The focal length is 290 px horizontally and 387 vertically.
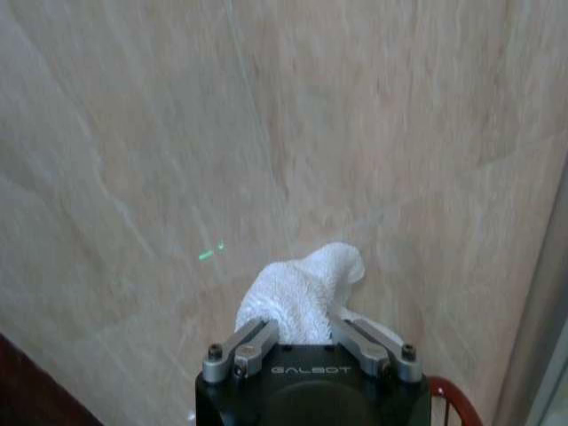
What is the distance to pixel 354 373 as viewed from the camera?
13.1 cm

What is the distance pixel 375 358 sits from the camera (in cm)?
12.8

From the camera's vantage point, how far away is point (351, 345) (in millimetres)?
144
